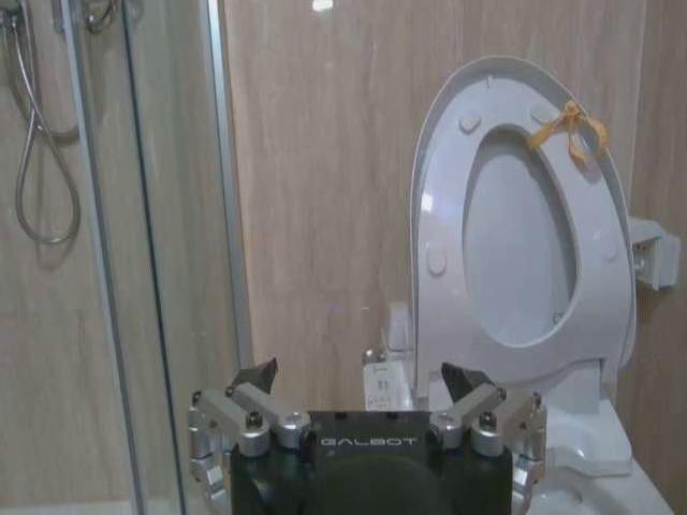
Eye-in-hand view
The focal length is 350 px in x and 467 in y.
Please tell me the depth of point (x=555, y=458) as seen from the camera. -> 57.3cm
In this picture, how far from the camera is point (x=357, y=395)? -> 102.4cm
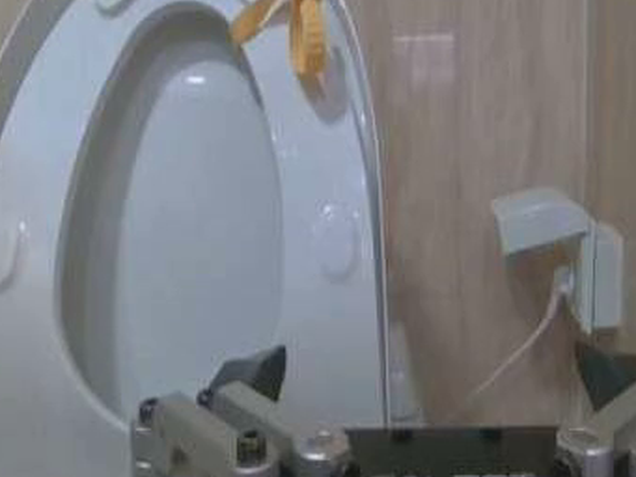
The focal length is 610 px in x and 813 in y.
Please tell me the depth of point (x=564, y=27) as seen from the camera. -> 79.2cm
In this picture, how far from the camera is point (x=437, y=317)? -> 85.8cm
